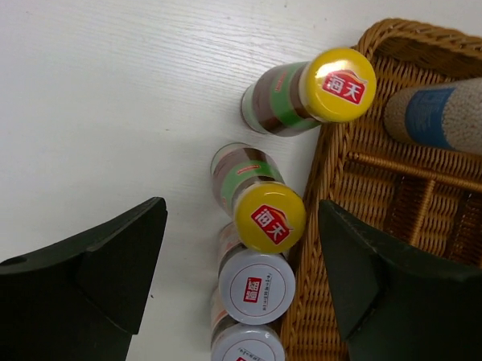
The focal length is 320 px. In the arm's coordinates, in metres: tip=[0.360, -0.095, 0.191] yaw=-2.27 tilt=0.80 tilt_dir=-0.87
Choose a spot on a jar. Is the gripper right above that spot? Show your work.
Jar: at (298, 96)
Going straight down, the gripper lands at: (240, 206)
Offset right in the picture ~ 0.029 m
Offset up in the picture ~ 0.053 m
Picture right, in the arm's axes = (cos(yaw), sin(yaw)) = (cos(-2.27), sin(-2.27)) = (-0.644, -0.765)
Picture up, in the arm's axes = (-sin(yaw), cos(yaw)) = (0.765, -0.644)
Move = offset right * picture right + offset up * picture up = 0.029 * (-0.644, -0.765) + 0.053 * (0.765, -0.644) = (0.022, -0.056) m
Target = tip + move = (0.360, -0.095) + (0.022, -0.056) = (0.382, -0.151) m
Length of the move = sqrt(0.022**2 + (-0.056)**2) = 0.060 m
Lined up (within 0.02 m)? 0.060 >= 0.02, so no
